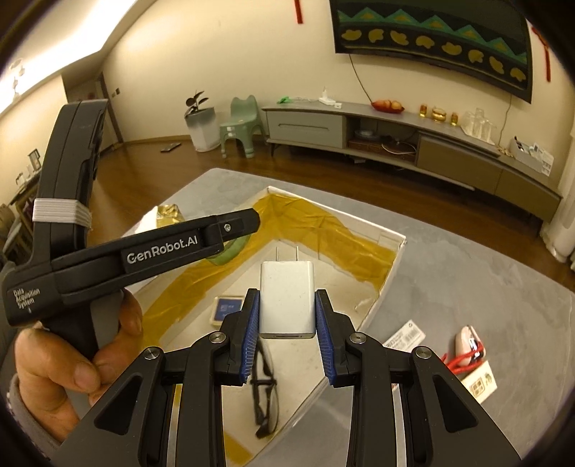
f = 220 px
Could you tell me whether the white plug charger at pixel column 287, row 301 would fit into a gap 16 millimetres wide?
Answer: nope
Give a pixel on a TV cabinet, and its distance along the optical axis in mm.
Answer: column 395, row 132, 1347 millimetres
